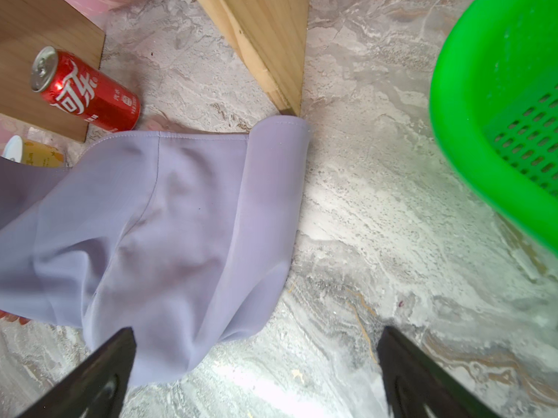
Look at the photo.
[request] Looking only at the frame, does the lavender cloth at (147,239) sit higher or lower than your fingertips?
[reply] higher
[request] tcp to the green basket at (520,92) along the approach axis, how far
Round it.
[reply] approx. 13 centimeters
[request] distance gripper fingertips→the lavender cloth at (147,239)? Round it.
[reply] approx. 24 centimeters
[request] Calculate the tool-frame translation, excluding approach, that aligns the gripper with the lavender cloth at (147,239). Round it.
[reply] 13 centimeters to the left / 9 centimeters down
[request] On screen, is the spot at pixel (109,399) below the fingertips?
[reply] yes
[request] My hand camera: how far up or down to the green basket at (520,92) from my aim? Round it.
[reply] 7 centimeters up
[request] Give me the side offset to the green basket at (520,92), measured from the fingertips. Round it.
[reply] 19 centimeters to the right
